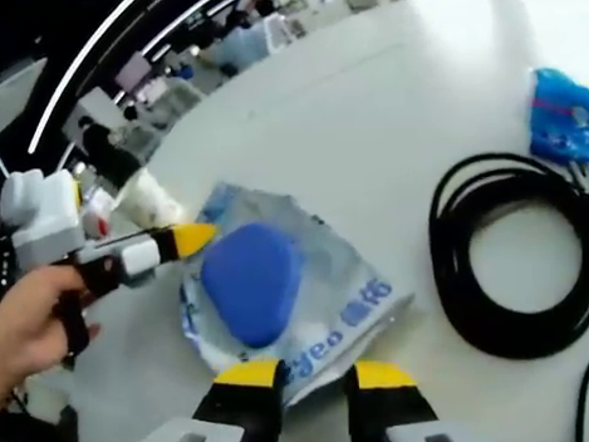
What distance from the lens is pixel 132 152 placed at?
8.320 ft

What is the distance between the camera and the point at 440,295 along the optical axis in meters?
0.11

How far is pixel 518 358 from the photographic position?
73 millimetres

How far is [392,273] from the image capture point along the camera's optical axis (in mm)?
136

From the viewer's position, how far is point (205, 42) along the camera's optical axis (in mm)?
2506

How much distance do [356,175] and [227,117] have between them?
1.350 ft

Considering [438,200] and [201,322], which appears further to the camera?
[201,322]

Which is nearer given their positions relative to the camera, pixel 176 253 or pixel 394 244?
pixel 394 244

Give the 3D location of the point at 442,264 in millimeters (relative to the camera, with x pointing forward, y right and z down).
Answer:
(115, 73, 20)

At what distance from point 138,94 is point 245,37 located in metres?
1.98

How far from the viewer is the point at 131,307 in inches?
11.05

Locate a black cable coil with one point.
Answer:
(519,258)

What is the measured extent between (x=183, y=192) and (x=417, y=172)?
335 mm

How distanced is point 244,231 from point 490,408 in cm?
19.2

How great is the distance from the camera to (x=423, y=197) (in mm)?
154

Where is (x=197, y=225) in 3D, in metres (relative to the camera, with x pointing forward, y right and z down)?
(0.225, -0.086, 0.003)

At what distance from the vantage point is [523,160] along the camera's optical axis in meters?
0.11

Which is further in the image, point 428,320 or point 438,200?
point 438,200
